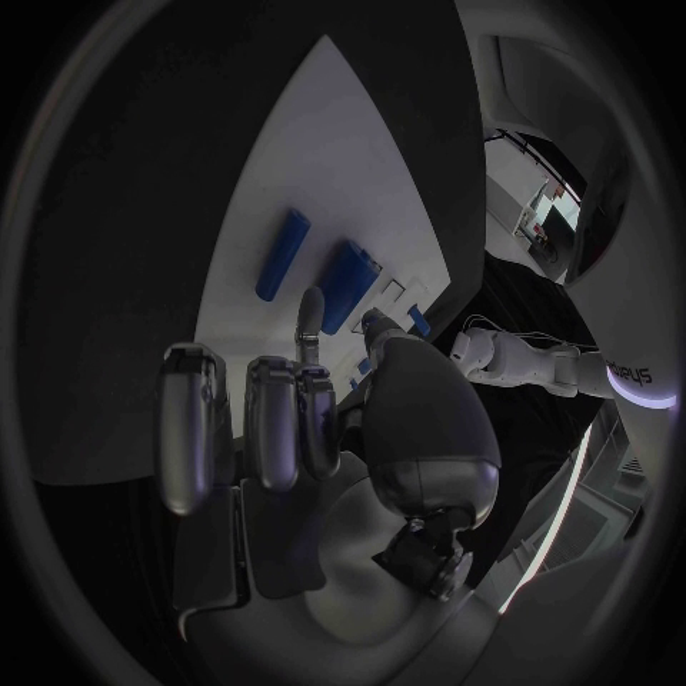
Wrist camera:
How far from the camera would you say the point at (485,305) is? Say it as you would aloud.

Forty-three inches

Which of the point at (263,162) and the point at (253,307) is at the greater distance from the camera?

The point at (253,307)

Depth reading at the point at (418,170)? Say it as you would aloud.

Five inches

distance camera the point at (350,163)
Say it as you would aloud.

Four inches

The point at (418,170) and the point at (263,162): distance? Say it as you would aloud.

Five inches

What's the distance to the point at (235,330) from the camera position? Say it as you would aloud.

Six inches

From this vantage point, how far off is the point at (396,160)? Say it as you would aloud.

Four inches

